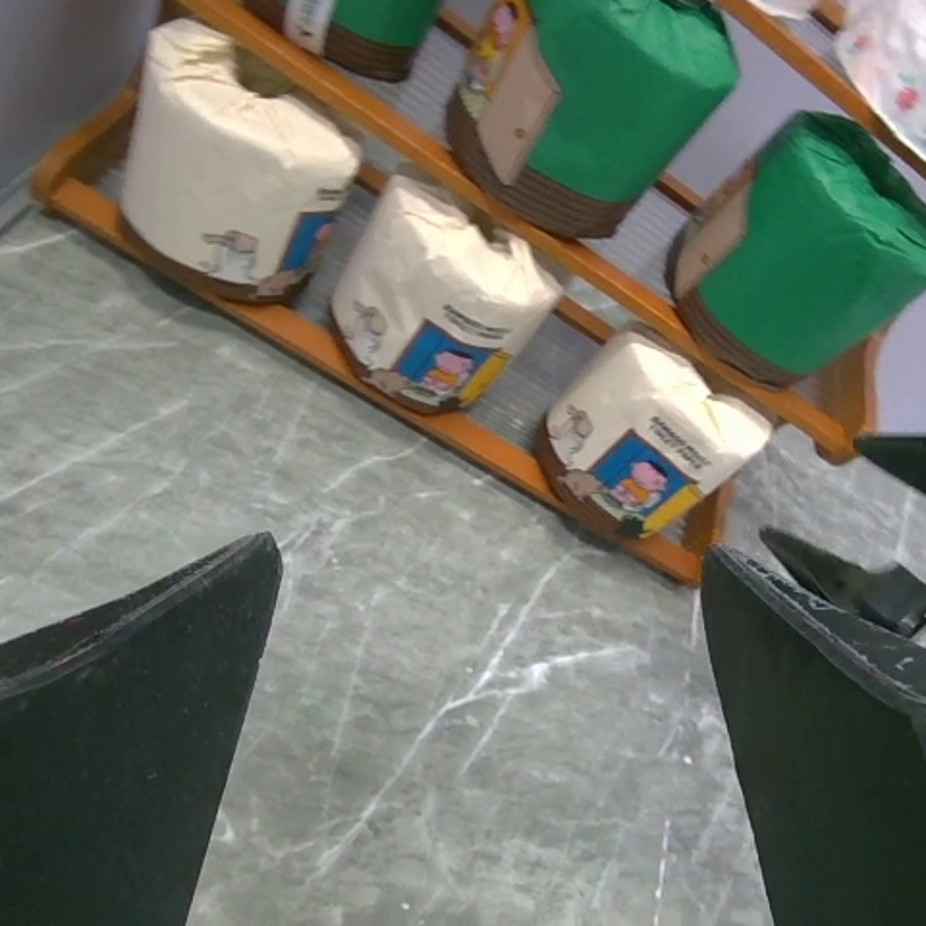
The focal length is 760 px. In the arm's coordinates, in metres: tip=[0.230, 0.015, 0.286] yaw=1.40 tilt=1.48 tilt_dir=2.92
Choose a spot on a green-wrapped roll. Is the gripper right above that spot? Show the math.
Green-wrapped roll: at (809, 251)
Spot straight below the gripper: (206, 784)
Gap right in the picture ≈ 0.184 m
Gap up in the picture ≈ 0.228 m
Picture right, in the arm's axes = (cos(yaw), sin(yaw)) = (cos(1.40), sin(1.40)) = (0.170, 0.985)
Picture up, in the arm's axes = (-sin(yaw), cos(yaw)) = (-0.985, 0.170)
Move = gap right × picture right + gap up × picture up = 0.184 × (0.170, 0.985) + 0.228 × (-0.985, 0.170) = (-0.193, 0.220) m
New position = tip + move = (0.230, 0.015) + (-0.193, 0.220) = (0.037, 0.235) m
Length of the move = √((-0.193)² + 0.220²) = 0.293 m
Lined up (within 0.02 m)? 0.293 ≥ 0.02, so no
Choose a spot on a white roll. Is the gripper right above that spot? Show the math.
White roll: at (238, 174)
Spot straight below the gripper: (206, 784)
Gap right in the picture ≈ -0.069 m, after correcting for the viewing angle (in raw pixels, the point is right of the landing spot)
Gap up in the picture ≈ 0.261 m
Picture right, in the arm's axes = (cos(yaw), sin(yaw)) = (cos(1.40), sin(1.40)) = (0.170, 0.985)
Picture up, in the arm's axes = (-sin(yaw), cos(yaw)) = (-0.985, 0.170)
Move = gap right × picture right + gap up × picture up = -0.069 × (0.170, 0.985) + 0.261 × (-0.985, 0.170) = (-0.269, -0.024) m
New position = tip + move = (0.230, 0.015) + (-0.269, -0.024) = (-0.039, -0.009) m
Length of the move = √((-0.269)² + (-0.024)²) = 0.270 m
Lined up (within 0.02 m)? 0.270 ≥ 0.02, so no
